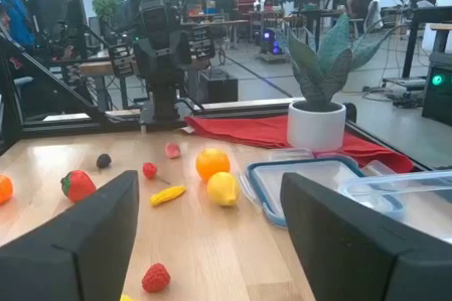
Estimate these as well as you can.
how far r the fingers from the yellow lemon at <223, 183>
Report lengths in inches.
13.0
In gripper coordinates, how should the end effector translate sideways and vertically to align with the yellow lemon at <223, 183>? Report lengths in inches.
1.9 right; 5.9 down
